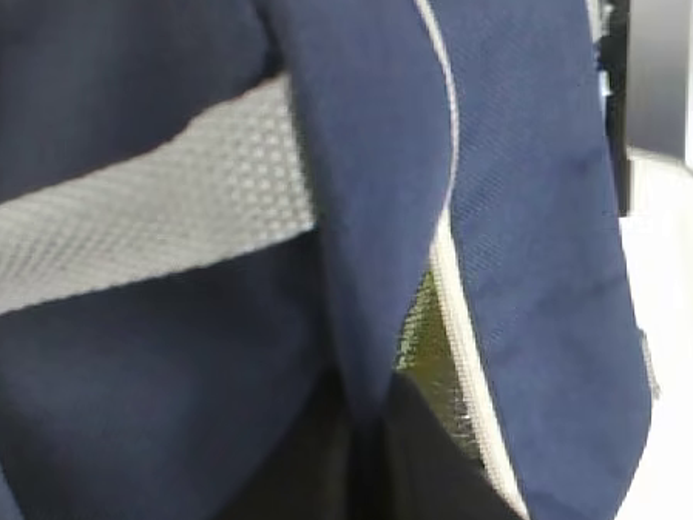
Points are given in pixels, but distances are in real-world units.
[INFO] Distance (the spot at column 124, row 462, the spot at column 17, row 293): 3 centimetres
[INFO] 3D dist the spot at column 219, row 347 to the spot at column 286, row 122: 4 centimetres
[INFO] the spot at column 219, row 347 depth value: 12 centimetres
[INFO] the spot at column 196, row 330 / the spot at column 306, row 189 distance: 3 centimetres
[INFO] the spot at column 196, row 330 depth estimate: 12 centimetres
